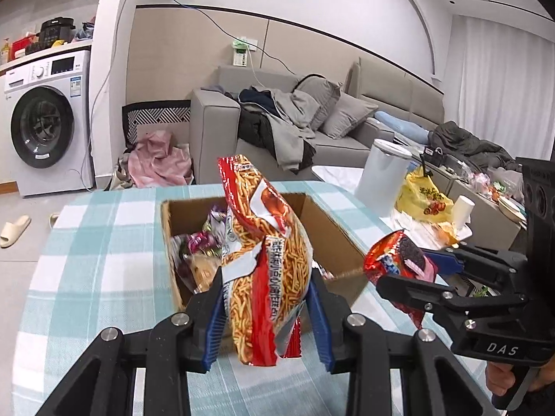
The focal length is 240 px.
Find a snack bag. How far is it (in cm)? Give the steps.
Position in the image: (267, 249)
Edge pixels: (222, 261), (312, 258)
Size in the image = sqrt((312 - 222)^2 + (261 - 258)^2) = 90 px
True size ≈ 3.9 cm
Distance from the camera = focal length * true size / size in the image = 240 * 3.9 / 90 = 10.4 cm
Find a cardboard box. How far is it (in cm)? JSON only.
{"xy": [337, 253], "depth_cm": 36.3}
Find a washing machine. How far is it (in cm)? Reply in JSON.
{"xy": [64, 168], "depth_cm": 131.3}
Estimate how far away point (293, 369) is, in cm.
28.4
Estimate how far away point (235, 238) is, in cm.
10.5
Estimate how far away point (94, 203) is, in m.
0.508
